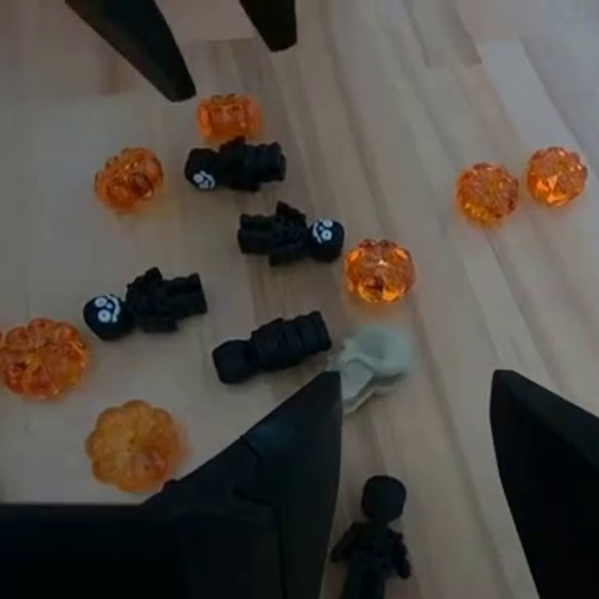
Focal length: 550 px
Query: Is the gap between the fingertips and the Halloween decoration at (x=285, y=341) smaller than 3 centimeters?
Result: No.
